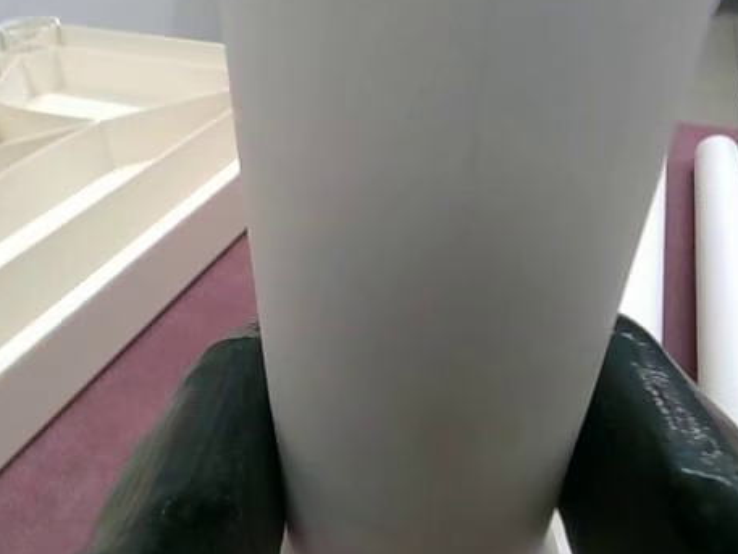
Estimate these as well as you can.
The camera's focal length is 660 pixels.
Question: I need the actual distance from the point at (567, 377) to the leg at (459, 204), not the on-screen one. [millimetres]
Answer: About 21 millimetres.

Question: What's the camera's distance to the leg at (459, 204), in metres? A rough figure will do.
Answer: About 0.05 metres.

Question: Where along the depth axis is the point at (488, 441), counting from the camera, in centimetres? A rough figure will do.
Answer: About 6 centimetres.

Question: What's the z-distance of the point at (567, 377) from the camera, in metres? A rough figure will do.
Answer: About 0.06 metres.

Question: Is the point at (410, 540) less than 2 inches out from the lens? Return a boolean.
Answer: False

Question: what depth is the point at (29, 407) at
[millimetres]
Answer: About 218 millimetres.

